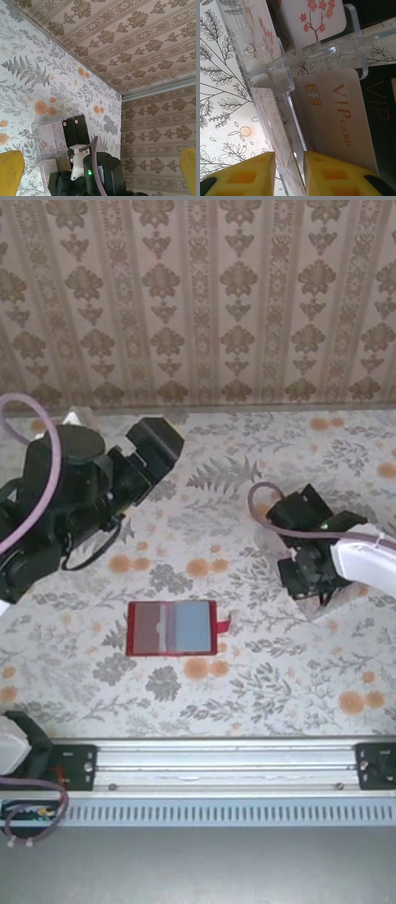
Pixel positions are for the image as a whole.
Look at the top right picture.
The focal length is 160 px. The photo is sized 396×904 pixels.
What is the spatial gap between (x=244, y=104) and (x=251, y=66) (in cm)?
3.0

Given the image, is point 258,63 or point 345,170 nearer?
point 345,170

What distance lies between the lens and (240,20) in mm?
114

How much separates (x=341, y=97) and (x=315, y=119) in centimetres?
2.5

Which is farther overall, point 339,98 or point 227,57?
point 227,57

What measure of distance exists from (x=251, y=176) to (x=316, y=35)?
68 mm

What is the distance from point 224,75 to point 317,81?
0.080m

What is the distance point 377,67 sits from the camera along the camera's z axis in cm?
6.9

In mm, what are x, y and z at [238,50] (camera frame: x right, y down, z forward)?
(-45, -36, 118)

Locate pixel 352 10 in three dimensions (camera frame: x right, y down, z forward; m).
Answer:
(0.018, -0.029, 0.054)

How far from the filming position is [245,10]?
0.358ft

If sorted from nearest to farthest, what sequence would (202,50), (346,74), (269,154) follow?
(346,74)
(269,154)
(202,50)

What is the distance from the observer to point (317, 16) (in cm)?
6.2

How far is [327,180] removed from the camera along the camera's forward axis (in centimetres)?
6.1

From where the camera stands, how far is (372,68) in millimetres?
72

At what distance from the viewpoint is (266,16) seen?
72 millimetres

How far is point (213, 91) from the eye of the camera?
0.121 metres

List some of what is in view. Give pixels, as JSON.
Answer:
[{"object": "clear tray", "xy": [278, 77]}]
